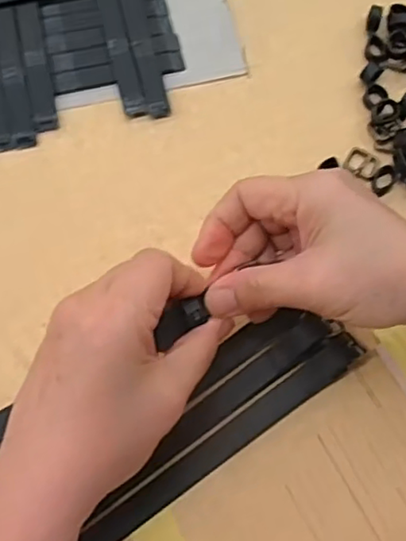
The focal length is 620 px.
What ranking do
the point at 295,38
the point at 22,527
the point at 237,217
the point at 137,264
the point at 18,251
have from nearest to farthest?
1. the point at 22,527
2. the point at 137,264
3. the point at 237,217
4. the point at 18,251
5. the point at 295,38

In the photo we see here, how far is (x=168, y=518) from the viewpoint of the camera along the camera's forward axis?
0.346 m

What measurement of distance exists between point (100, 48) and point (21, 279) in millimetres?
168

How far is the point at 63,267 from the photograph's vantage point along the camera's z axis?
38.9 centimetres

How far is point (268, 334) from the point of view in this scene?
1.204 feet

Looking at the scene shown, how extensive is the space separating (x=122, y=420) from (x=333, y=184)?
0.146m

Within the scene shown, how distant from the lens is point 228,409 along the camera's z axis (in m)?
0.355

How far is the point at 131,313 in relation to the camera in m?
0.274

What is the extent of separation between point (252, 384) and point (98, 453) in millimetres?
112

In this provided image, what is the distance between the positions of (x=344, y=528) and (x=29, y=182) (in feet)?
0.914

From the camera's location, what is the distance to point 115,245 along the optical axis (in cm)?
39.5

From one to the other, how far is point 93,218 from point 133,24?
0.148 metres

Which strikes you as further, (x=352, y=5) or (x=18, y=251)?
(x=352, y=5)

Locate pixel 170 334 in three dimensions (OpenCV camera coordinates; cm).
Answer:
(-1.6, 3.2, 32.6)

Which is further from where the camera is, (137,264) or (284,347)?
(284,347)

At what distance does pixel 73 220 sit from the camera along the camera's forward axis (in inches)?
15.64

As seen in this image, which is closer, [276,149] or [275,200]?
[275,200]

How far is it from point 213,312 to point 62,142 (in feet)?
0.552

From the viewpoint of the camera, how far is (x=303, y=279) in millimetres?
301

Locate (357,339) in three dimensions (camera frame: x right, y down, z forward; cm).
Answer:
(9.4, 4.1, 37.2)

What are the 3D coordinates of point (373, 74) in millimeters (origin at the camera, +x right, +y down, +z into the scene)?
(120, -138, 415)

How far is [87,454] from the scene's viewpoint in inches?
10.62

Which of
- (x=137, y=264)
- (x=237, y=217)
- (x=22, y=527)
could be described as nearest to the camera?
(x=22, y=527)
